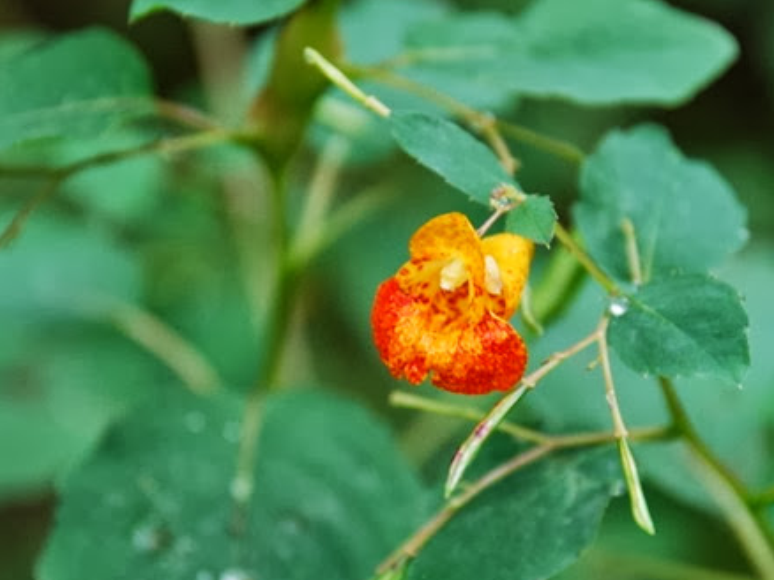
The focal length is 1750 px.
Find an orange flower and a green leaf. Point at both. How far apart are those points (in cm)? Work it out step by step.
Orange flower: pixel (455, 308), depth: about 20.4 cm
Green leaf: pixel (207, 554), depth: about 24.6 cm
Difference across the image: about 4.9 cm
Depth difference = 24.6 - 20.4 = 4.2 cm
Total distance = sqrt(difference across the image^2 + depth difference^2) = sqrt(4.9^2 + 4.2^2) = 6.5 cm
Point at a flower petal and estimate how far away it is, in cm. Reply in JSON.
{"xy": [444, 345], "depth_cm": 20.1}
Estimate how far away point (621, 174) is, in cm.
23.2
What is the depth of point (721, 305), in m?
0.204
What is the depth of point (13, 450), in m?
0.351
